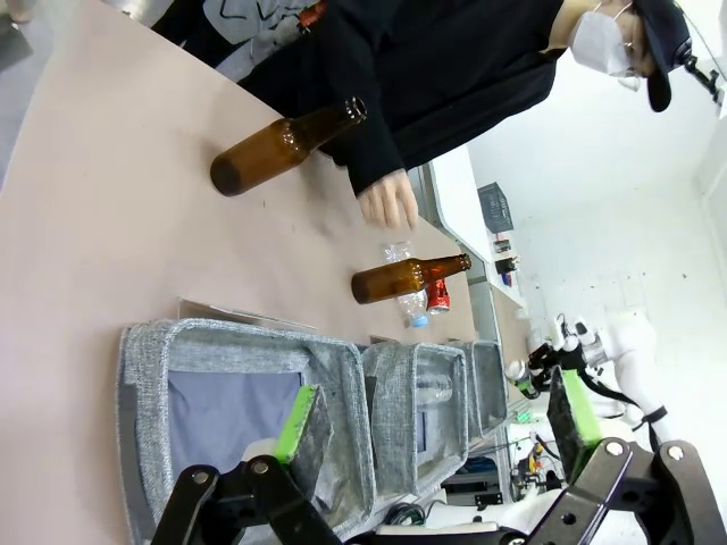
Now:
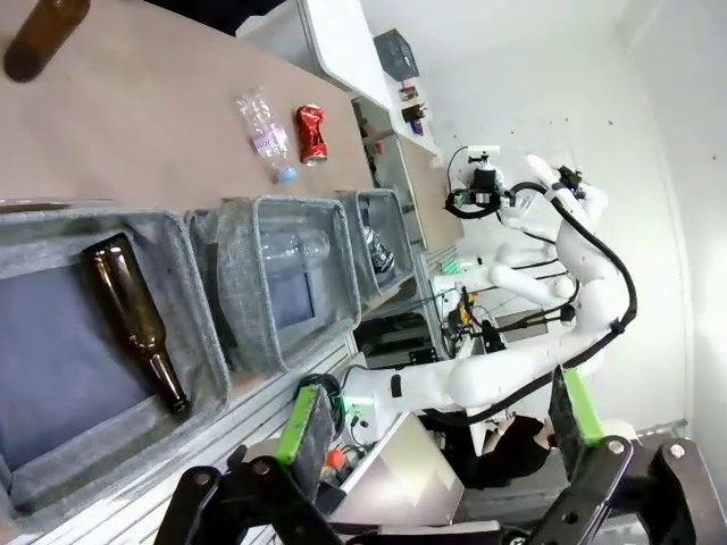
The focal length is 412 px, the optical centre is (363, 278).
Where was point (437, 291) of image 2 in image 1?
[512, 439]
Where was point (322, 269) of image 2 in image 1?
[438, 409]
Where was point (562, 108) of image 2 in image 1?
[640, 262]
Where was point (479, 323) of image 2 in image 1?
[545, 472]
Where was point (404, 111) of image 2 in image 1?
[497, 263]
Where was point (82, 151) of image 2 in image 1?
[272, 274]
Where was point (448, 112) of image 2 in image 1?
[532, 264]
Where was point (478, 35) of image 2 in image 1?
[566, 189]
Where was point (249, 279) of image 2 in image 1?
[400, 412]
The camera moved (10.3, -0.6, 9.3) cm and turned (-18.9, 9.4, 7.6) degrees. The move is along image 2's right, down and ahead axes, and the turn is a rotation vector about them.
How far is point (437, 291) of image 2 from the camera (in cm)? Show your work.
In image 1: (512, 439)
Lens distortion: too large to triangulate
Estimated depth ≈ 204.1 cm
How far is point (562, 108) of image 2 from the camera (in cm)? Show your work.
In image 1: (640, 262)
Lens distortion: too large to triangulate
Estimated depth ≈ 292.7 cm
